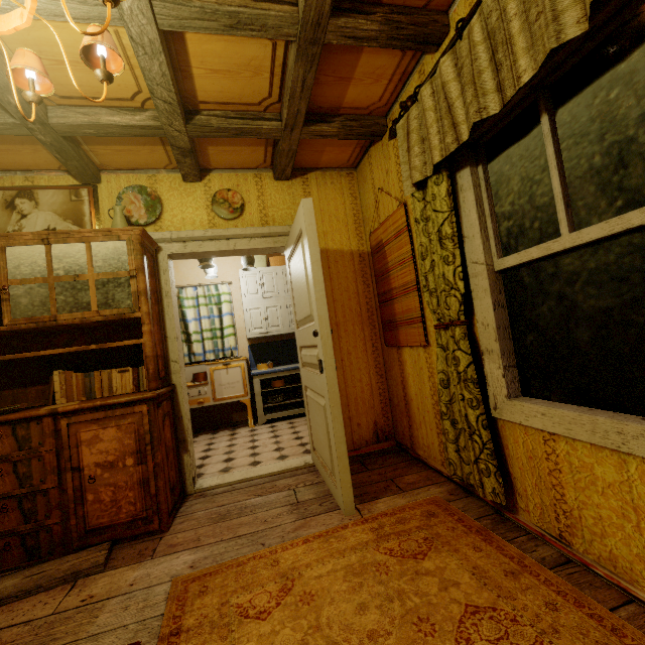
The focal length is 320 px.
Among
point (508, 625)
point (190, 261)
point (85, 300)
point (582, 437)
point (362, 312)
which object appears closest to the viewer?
point (508, 625)

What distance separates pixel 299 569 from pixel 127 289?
7.11ft

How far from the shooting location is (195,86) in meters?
2.12

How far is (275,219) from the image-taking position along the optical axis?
3.19 metres

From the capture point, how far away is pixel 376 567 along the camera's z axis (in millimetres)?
1591

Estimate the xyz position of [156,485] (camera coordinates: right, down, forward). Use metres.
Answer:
(-1.15, 1.13, 2.23)

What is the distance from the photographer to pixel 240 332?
557 centimetres

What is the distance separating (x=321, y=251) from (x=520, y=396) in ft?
7.11

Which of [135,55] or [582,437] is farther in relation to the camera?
[135,55]

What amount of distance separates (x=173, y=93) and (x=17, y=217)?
6.05ft

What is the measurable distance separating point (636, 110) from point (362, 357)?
2501 mm

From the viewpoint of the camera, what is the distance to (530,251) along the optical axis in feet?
5.16

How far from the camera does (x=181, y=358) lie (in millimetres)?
2986

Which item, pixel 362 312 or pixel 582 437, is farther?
pixel 362 312

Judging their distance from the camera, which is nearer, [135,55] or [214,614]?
[214,614]

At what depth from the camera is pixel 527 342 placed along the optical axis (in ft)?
5.58

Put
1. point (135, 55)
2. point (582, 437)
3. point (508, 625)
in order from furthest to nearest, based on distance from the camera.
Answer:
point (135, 55)
point (582, 437)
point (508, 625)

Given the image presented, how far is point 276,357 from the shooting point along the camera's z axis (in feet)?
18.6

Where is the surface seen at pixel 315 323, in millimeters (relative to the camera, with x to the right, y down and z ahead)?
(-45, 3, 2211)

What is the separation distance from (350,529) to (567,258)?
1.86 meters

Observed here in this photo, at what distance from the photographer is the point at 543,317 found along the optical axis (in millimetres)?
1592

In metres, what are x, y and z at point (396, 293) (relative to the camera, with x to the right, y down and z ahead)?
(0.64, -0.25, 2.80)

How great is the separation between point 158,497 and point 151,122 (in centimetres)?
261
